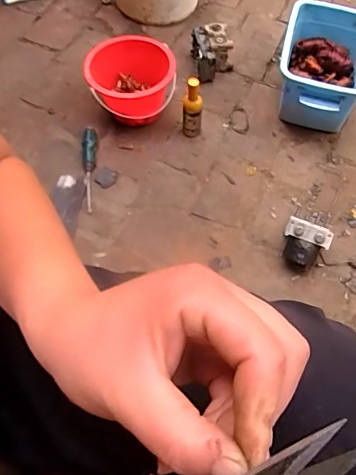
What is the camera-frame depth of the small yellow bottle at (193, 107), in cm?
99.2
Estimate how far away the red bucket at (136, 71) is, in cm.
103.1
